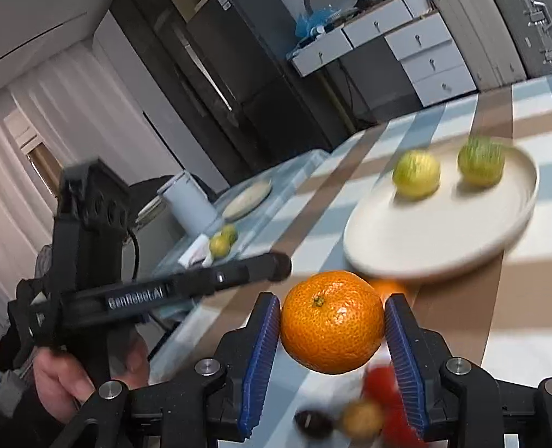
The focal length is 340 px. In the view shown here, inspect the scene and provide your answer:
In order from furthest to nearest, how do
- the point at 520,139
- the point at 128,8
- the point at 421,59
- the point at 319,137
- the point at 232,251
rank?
the point at 128,8 → the point at 319,137 → the point at 421,59 → the point at 232,251 → the point at 520,139

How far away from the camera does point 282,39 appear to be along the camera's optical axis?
2267 millimetres

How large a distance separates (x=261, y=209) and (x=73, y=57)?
12.483ft

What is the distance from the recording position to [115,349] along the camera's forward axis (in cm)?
19.7

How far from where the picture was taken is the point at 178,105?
10.822 ft

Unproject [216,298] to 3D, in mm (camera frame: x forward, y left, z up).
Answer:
(478, 90, -108)

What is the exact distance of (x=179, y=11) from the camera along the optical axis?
2398mm

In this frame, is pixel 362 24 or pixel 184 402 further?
pixel 362 24

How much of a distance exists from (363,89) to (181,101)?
1861 mm

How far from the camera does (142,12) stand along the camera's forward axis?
2.641 meters

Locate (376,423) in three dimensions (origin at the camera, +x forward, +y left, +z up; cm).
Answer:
(16.6, -5.5, -11.9)

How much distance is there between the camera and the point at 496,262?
218 millimetres

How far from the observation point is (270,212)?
3.219 ft

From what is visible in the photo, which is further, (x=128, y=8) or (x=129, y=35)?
(x=129, y=35)

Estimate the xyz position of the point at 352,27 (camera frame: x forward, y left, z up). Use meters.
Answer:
(1.744, -0.421, 1.202)

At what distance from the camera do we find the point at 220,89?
2798mm

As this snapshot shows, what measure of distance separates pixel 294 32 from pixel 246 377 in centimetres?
279.2

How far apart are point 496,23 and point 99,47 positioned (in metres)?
4.079

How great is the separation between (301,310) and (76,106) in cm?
411.4

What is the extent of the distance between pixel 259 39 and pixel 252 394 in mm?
2481

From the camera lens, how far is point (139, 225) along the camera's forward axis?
1464 millimetres

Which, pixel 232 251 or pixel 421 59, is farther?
pixel 421 59

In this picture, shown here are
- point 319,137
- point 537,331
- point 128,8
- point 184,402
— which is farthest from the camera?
point 128,8
